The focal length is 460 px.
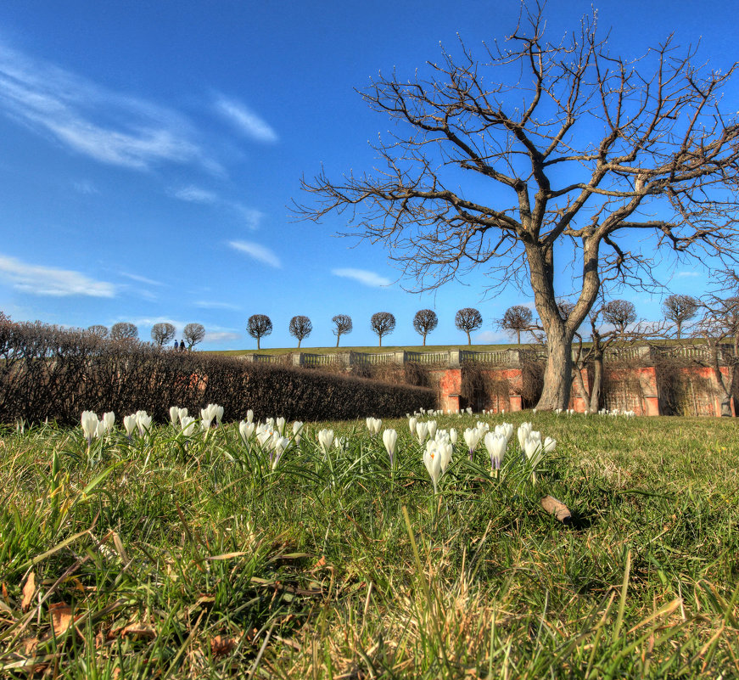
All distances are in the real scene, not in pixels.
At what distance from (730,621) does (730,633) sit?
0.16 feet

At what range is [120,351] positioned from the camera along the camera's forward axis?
843 centimetres

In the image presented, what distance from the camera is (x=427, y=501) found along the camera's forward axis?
2.18 meters

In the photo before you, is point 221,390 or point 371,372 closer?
point 221,390

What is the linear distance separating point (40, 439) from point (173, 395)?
20.1ft

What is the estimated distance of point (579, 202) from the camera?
13.1 meters

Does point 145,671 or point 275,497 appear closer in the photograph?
point 145,671

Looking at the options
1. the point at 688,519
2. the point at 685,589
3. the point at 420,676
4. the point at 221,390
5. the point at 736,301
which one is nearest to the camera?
the point at 420,676

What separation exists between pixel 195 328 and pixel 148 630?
73936 mm

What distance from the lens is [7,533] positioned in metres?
1.63

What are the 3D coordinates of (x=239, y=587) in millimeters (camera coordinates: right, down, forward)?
(-421, 800, 1500)

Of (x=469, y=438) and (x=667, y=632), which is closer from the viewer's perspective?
(x=667, y=632)

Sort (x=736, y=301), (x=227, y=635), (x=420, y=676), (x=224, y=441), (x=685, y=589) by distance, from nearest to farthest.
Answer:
(x=420, y=676), (x=227, y=635), (x=685, y=589), (x=224, y=441), (x=736, y=301)

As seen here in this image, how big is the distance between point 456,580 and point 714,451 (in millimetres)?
4452

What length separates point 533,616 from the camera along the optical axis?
141 cm

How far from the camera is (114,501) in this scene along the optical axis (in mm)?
2018

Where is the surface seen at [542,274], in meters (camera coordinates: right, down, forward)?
(4.83, -1.82, 12.91)

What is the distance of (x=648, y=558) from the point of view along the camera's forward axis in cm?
177

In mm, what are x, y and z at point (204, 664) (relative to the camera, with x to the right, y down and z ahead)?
(-436, 855, 1221)

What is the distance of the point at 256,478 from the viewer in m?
2.37

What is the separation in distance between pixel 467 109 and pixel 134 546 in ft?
41.2

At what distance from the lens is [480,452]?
2.83 metres

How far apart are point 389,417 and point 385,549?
16.4m
